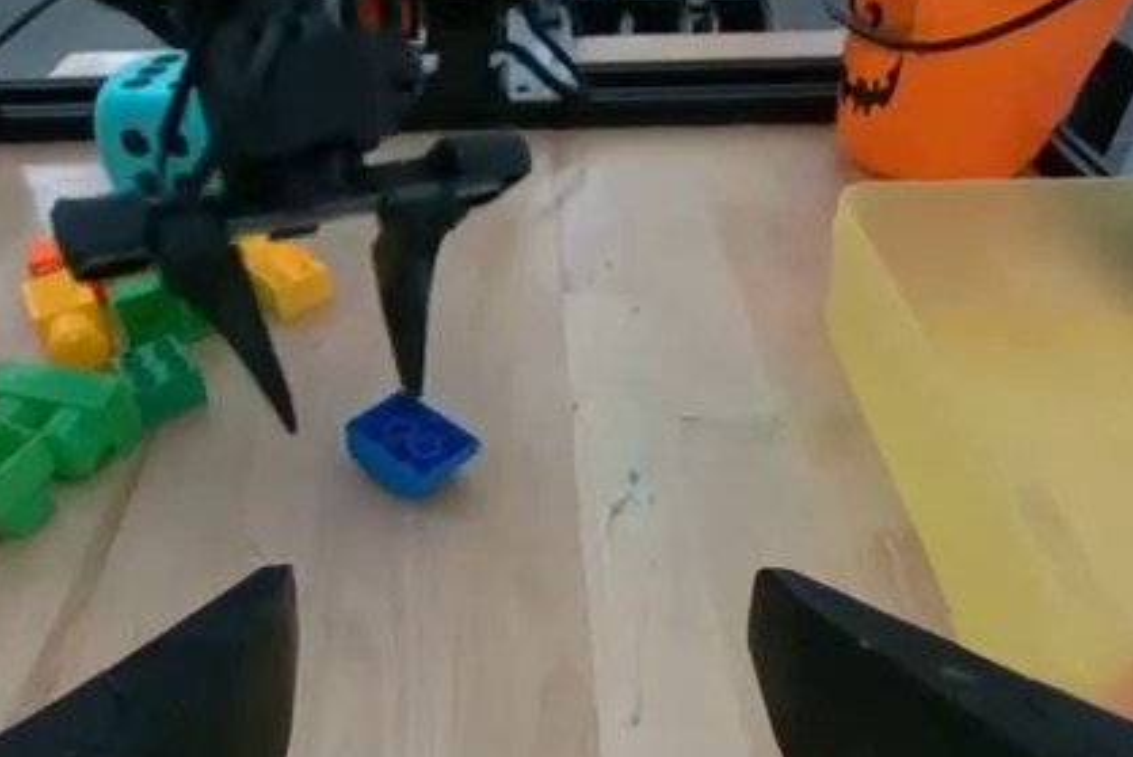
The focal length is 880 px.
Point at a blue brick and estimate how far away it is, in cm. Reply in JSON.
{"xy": [410, 449], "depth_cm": 34.7}
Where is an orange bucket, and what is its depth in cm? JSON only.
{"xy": [977, 33], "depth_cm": 43.0}
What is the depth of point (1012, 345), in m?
0.405
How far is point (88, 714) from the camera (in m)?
0.068
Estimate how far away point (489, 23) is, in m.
0.571
